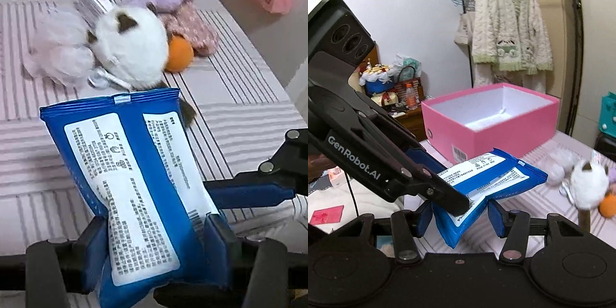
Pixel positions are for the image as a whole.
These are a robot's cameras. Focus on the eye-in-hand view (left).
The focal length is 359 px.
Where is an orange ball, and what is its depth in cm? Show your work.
Pixel: (179, 53)
Opposite edges: (178, 72), (183, 37)
Span in pixels = √((183 - 178)² + (72 - 37)²) = 35 px
Actual span ≈ 4.1 cm
Depth = focal length · actual span / span in pixels = 359 · 4.1 / 35 = 42.1 cm
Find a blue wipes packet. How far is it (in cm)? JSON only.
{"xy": [136, 191], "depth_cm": 16.4}
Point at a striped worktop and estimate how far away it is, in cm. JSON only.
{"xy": [16, 71], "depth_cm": 34.5}
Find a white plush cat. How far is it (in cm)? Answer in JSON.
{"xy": [131, 45], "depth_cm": 33.7}
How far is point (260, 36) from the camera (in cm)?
117.1
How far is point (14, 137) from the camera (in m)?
0.30
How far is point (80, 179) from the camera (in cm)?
17.0
